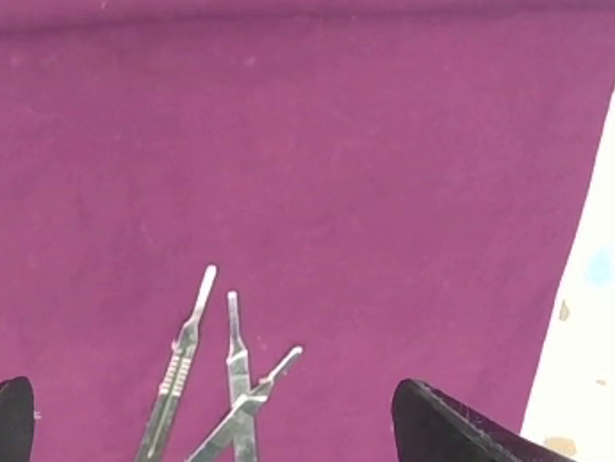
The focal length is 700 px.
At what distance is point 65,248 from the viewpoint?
10.76 inches

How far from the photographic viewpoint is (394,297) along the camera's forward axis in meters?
0.304

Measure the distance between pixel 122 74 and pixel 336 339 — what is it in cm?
14.2

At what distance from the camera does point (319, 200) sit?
0.282 meters

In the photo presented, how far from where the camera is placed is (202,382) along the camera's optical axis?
308 mm

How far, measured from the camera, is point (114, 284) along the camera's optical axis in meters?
0.283

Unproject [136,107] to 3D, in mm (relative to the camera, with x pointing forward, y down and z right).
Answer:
(257, -45, -63)

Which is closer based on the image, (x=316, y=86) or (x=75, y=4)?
(x=75, y=4)

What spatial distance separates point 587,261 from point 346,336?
105 mm

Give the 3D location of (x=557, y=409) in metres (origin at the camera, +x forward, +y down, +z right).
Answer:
(0.343, 0.086, 0.119)

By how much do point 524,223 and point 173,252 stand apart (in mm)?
143

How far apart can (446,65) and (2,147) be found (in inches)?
6.51

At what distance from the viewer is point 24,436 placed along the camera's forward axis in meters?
0.133

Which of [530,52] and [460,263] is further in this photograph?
[460,263]

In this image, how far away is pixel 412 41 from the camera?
263 millimetres

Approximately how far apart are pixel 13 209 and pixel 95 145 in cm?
4.2

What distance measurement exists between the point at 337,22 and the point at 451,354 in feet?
0.500

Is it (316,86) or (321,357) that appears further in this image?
(321,357)

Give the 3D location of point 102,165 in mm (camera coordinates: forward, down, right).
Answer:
(263, -25, -78)

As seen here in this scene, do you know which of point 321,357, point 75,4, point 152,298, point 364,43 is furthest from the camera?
point 321,357

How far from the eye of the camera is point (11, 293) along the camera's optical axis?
27.8 centimetres

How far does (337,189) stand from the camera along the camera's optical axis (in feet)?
0.923

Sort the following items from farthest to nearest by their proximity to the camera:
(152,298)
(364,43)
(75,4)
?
(152,298) → (364,43) → (75,4)
